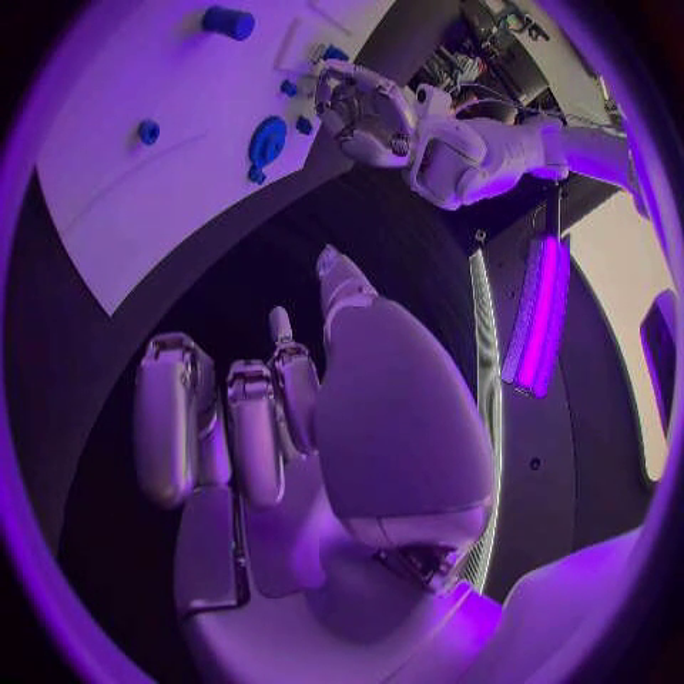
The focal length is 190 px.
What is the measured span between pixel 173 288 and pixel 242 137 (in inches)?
7.88

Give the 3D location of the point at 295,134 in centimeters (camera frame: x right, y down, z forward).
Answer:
(-6.5, -26.7, 23.8)

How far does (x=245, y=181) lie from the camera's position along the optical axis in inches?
8.93

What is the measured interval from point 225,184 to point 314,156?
0.26 m

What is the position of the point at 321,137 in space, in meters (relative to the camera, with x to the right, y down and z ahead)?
(-0.031, -0.341, 0.315)

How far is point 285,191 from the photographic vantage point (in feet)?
1.25

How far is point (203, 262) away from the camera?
10.68 inches

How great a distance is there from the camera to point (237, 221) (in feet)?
0.96

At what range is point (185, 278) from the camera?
0.25 meters

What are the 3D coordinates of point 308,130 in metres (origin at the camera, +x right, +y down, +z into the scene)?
(-0.042, -0.259, 0.225)

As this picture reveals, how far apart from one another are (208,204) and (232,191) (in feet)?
0.14

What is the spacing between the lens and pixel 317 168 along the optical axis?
0.42 metres

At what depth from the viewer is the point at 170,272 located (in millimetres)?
203

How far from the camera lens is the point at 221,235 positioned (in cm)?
27.7

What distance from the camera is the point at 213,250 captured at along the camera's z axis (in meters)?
0.28
